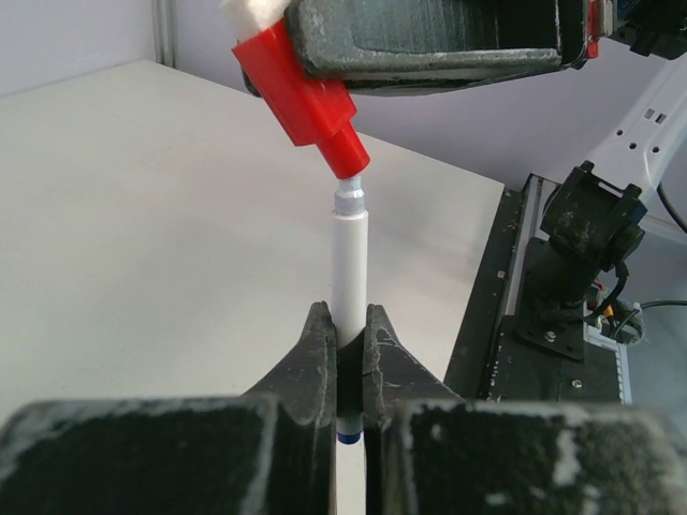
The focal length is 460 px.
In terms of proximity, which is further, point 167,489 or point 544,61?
point 544,61

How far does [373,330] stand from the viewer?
11.4cm

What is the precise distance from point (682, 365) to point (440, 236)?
0.980 ft

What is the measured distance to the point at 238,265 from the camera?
0.479 m

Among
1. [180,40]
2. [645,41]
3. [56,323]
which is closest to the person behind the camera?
[645,41]

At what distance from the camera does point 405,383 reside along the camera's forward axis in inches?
3.27

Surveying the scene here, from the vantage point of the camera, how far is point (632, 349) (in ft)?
1.574

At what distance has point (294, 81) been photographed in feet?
0.291

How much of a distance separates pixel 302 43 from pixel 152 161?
57.7 cm

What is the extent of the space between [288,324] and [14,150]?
16.52 inches

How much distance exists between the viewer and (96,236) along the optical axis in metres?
0.475

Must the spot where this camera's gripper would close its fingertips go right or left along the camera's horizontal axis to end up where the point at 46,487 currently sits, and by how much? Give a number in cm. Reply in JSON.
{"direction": "left", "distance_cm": 2.4}

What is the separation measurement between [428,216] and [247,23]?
554mm

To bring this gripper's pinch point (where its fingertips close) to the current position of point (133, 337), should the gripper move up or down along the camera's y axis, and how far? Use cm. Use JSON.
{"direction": "down", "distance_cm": 4.8}

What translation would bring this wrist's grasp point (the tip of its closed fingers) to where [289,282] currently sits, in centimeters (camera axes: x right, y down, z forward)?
(-5.9, 0.7, 32.4)

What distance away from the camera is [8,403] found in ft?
1.075

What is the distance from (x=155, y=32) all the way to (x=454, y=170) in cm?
62.7

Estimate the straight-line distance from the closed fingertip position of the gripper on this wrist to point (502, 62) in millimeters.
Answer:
84

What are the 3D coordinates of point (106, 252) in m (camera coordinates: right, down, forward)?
(-0.233, -0.005, 0.460)

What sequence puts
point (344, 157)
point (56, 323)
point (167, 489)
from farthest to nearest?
point (56, 323) > point (344, 157) > point (167, 489)

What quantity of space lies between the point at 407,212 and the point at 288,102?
53.7 centimetres

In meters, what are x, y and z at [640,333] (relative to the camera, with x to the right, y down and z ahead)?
(0.328, 0.084, 0.494)

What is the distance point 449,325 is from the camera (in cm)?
46.3

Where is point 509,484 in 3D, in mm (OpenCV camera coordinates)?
(11, 15, 30)

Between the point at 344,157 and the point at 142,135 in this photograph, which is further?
the point at 142,135

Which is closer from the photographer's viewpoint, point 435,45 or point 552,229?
point 435,45

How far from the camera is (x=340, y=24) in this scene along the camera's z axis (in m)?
0.090
